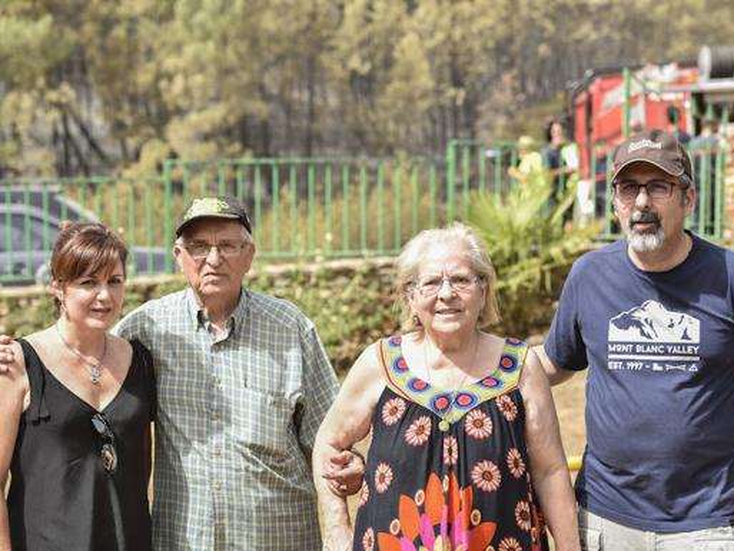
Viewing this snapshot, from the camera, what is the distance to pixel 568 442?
26.2 feet

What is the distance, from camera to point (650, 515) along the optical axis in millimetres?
3193

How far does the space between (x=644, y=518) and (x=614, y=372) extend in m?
0.38

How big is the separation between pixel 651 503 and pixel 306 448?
97 centimetres

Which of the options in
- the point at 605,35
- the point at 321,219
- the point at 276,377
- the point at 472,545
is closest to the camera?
the point at 472,545

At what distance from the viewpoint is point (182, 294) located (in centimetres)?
360

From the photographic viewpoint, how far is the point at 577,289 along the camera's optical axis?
3.40 m

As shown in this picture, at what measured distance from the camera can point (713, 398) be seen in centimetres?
320

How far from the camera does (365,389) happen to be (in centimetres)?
311

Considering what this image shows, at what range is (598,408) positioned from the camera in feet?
10.9

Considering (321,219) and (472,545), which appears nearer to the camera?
(472,545)

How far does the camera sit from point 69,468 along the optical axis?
318 centimetres

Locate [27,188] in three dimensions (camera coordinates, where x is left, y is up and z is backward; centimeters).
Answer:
(295, 76, -1085)

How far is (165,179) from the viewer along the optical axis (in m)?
10.7

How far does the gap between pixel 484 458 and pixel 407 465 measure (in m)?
0.19

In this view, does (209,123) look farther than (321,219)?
Yes

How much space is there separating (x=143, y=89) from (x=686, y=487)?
2105cm

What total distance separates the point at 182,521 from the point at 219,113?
1920 centimetres

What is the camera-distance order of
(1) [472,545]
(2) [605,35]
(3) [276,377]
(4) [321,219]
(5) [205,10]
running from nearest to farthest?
(1) [472,545] < (3) [276,377] < (4) [321,219] < (5) [205,10] < (2) [605,35]

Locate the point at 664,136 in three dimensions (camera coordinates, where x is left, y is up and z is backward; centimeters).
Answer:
(-78, 36, -325)

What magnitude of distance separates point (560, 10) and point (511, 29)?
1704 millimetres

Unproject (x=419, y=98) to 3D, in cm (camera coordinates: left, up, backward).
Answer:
(-117, 392, -2743)

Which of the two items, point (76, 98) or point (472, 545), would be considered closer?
point (472, 545)
